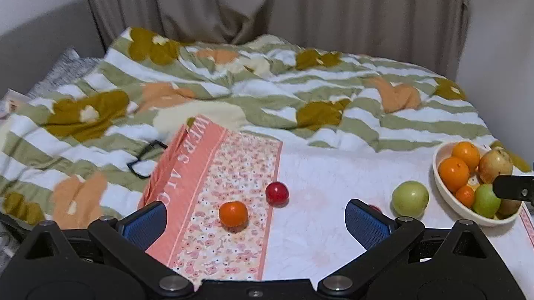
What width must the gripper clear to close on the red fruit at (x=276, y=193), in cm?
Maybe 3.3 centimetres.
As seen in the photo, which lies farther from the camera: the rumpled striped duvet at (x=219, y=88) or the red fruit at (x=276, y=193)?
The rumpled striped duvet.
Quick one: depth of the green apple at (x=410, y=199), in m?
Around 0.329 metres.
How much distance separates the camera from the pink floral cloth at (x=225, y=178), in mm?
427 millimetres.
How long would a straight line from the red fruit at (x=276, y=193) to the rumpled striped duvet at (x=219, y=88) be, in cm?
Around 70.6 centimetres.
